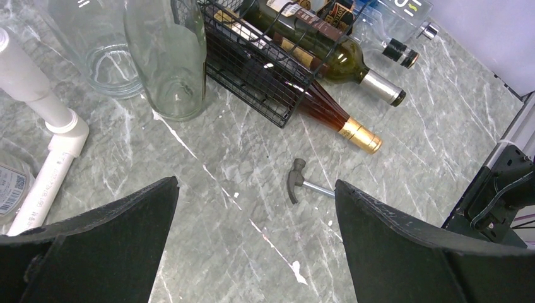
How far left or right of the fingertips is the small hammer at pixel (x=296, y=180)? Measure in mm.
47 mm to the right

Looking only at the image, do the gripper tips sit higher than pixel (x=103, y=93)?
no

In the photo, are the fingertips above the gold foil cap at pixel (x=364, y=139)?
no

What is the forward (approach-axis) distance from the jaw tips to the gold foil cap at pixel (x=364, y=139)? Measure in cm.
18.8 cm

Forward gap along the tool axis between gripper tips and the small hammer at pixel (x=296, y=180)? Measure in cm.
13.7 cm

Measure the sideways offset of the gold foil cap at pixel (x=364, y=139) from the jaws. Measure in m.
0.148 m to the right

